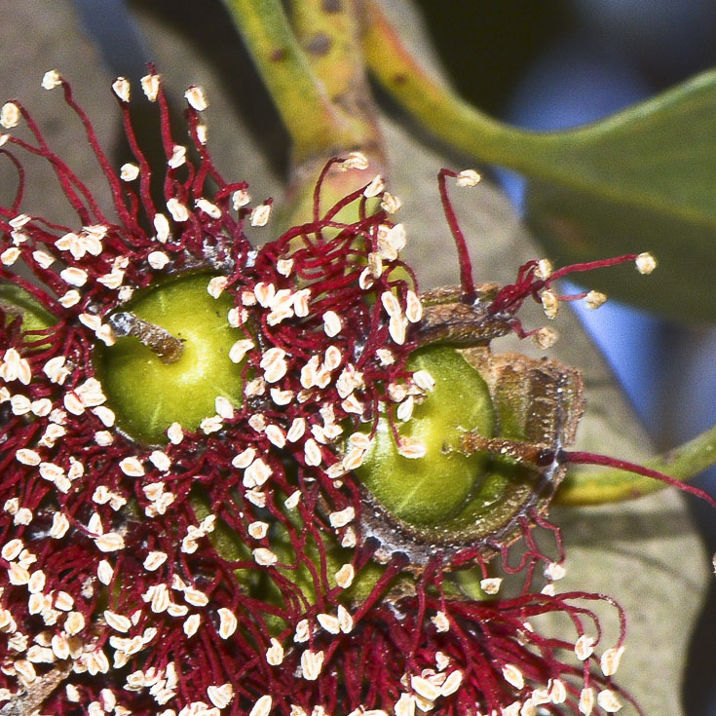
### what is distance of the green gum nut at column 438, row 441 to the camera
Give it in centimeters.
14.4cm, roughly.

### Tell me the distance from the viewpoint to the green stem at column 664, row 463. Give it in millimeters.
Maybe 151mm.

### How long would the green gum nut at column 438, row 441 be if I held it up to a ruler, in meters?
Somewhere around 0.011m.

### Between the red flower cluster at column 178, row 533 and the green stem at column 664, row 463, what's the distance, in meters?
Around 0.033m, point to point.

